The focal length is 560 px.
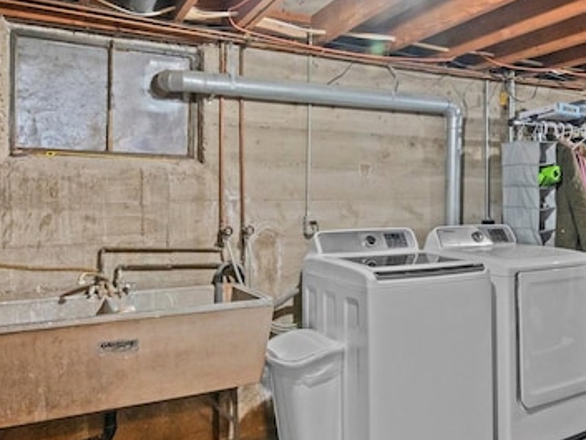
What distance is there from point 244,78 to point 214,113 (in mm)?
259

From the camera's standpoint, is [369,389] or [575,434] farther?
[575,434]

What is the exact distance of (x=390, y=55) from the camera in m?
3.60

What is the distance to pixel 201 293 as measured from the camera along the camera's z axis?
313 cm

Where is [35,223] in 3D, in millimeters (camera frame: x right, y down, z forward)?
(-1241, 11, 2875)

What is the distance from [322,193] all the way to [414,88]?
1.01 meters

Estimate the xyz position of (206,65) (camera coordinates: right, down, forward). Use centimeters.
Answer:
(-48, -87, 318)

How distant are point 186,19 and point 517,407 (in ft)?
8.78

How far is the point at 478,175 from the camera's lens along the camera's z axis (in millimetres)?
3994

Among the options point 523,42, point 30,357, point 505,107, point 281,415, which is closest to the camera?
point 30,357

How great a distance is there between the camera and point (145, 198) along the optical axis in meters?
3.07

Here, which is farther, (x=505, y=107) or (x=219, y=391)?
(x=505, y=107)

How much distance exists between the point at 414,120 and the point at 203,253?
1.65m

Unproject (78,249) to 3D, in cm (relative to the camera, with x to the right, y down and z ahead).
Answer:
(-106, 15, 295)

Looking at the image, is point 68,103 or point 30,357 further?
point 68,103

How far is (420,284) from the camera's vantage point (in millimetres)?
2577

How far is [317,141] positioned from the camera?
3.44 meters

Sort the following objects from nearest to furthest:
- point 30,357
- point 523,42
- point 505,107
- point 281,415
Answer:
1. point 30,357
2. point 281,415
3. point 523,42
4. point 505,107

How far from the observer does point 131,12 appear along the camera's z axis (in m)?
2.80

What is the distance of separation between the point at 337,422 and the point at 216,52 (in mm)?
2084

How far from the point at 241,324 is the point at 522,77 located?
2.94m

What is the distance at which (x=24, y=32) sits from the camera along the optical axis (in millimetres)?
2850

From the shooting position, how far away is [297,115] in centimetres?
338
